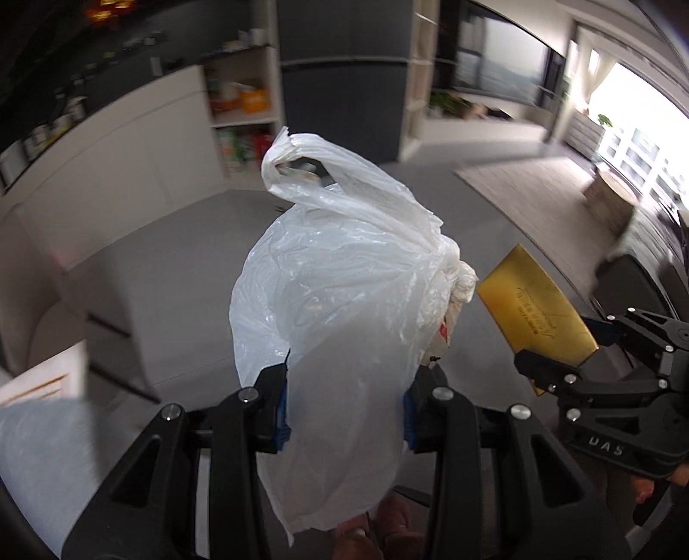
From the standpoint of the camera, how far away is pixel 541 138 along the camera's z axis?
2.882 metres

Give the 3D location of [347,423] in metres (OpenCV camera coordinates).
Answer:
(0.001, 0.051, 0.084)

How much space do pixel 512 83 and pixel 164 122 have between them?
12.064ft

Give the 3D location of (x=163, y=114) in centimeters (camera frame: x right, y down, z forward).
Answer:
(-105.0, -95.5, 103.6)

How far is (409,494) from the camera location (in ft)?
1.866

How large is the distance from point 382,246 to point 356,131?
1714 millimetres

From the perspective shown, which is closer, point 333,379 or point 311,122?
point 333,379

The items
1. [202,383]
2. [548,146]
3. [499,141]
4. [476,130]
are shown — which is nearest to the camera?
[202,383]

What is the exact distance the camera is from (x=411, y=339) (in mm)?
96

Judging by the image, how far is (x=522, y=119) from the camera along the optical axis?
2.780 meters

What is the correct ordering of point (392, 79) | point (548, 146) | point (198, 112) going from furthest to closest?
point (548, 146)
point (392, 79)
point (198, 112)

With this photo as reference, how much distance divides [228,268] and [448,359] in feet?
3.496

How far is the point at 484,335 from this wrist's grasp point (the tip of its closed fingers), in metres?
1.061

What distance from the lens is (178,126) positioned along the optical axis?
3.764ft

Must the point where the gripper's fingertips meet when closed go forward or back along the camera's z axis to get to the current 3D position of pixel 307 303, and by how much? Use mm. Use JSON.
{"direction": "back", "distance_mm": 26}

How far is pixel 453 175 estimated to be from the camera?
181.3 cm

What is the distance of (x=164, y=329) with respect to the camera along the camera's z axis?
0.987 meters

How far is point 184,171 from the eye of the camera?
137.3cm

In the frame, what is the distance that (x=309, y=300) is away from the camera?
0.343 feet

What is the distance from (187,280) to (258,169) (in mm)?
959

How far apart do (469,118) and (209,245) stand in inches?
102.54

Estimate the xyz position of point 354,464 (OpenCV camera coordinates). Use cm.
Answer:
(0.3, 7.0, 8.3)

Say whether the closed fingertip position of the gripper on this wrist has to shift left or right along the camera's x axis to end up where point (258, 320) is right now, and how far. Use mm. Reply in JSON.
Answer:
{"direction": "left", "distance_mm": 42}

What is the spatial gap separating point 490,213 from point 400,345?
1758 millimetres

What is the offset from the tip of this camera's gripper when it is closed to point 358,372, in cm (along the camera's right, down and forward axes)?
(0.5, -0.2, -4.1)

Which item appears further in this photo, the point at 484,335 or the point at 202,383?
the point at 484,335

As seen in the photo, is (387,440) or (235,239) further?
(235,239)
